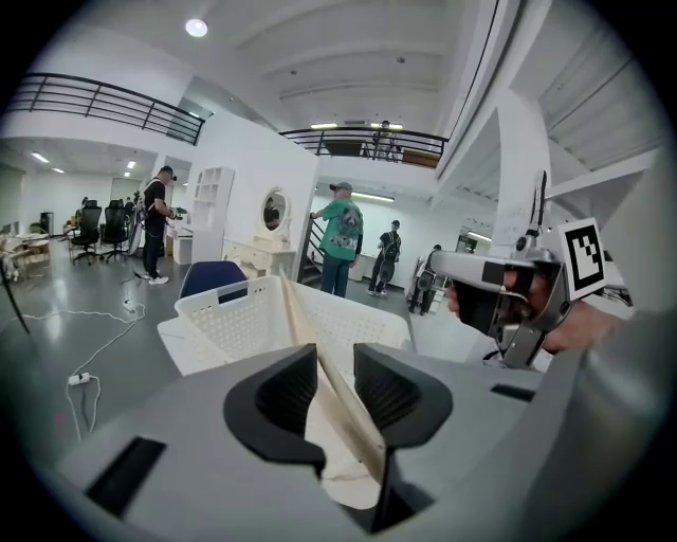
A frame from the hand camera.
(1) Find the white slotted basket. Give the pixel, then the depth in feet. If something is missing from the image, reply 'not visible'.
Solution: (238, 317), 1.1 feet
